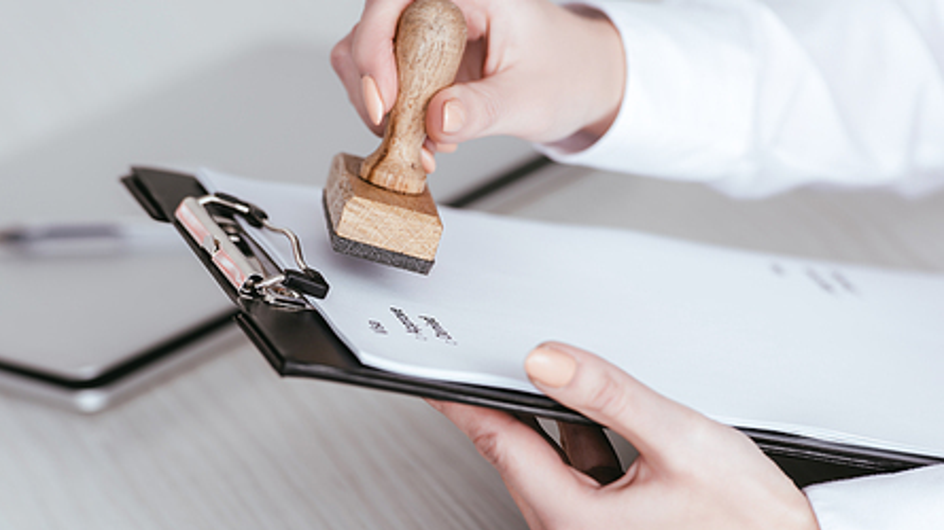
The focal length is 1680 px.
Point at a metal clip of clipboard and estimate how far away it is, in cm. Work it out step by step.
Location: (247, 251)
Endpoints: (183, 200), (321, 297)
Apparent span = sqrt((321 - 183)^2 + (297 - 200)^2) = 169 px
Actual span: about 6.1 cm
Distance = focal length * actual span / apparent span = 1680 * 6.1 / 169 = 60.6 cm
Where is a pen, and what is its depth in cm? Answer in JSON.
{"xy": [88, 238], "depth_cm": 84.0}
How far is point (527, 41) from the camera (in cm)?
73.9
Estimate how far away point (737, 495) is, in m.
0.598
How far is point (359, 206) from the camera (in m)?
0.603
